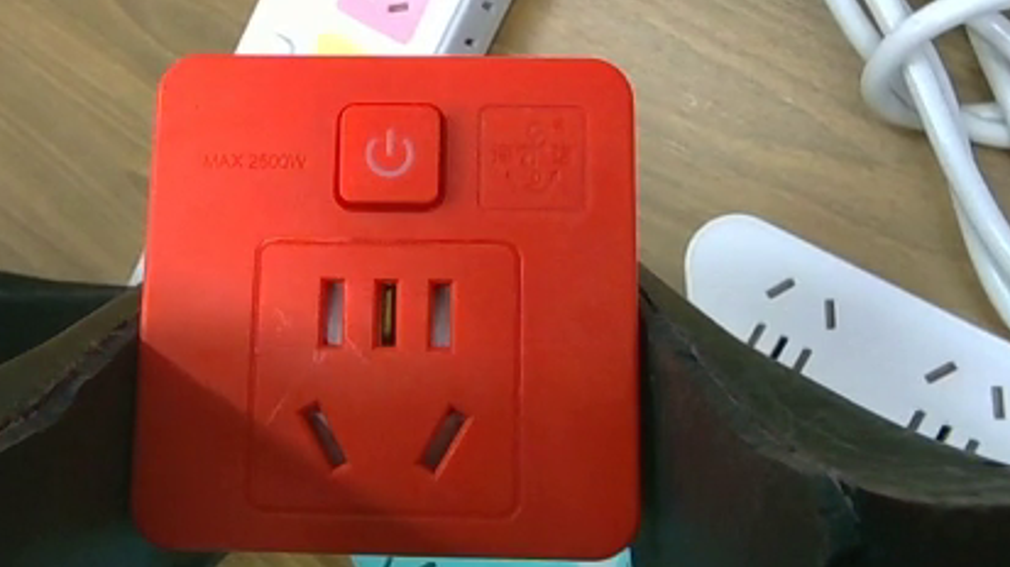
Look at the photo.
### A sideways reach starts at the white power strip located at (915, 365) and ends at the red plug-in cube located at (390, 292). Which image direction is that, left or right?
left

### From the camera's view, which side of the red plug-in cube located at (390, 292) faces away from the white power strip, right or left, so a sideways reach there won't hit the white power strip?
left

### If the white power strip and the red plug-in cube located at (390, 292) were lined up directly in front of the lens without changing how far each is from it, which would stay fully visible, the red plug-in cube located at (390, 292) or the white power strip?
the red plug-in cube

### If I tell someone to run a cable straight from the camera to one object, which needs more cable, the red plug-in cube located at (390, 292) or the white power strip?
the white power strip

